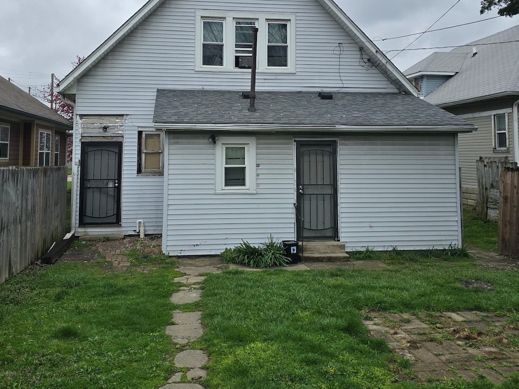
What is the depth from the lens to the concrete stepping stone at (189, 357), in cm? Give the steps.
Opposite edges: (174, 359), (208, 359)
True size across the view ≈ 34.3 cm
Size in the image = 208 - 174 = 34 px
Focal length ≈ 460 px
Distance = focal length × true size / size in the image = 460 × 34.3 / 34 = 464.1 cm
